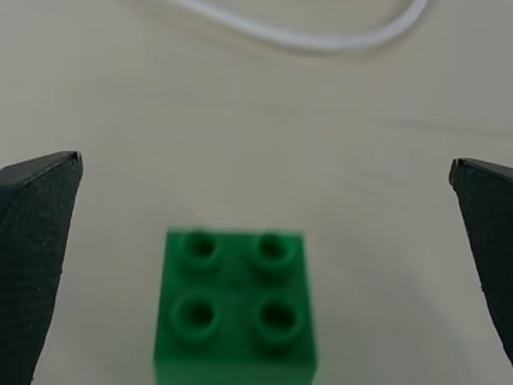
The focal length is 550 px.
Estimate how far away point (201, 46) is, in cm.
25.7
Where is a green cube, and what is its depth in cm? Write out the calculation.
Location: (237, 330)
Opposite edges: (156, 331), (314, 334)
Size in pixels = √((314 - 156)² + (334 - 331)²) = 158 px
True size ≈ 3.2 cm
Depth = focal length × true size / size in pixels = 550 × 3.2 / 158 = 11.1 cm
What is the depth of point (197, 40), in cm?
26.1
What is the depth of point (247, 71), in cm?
24.3
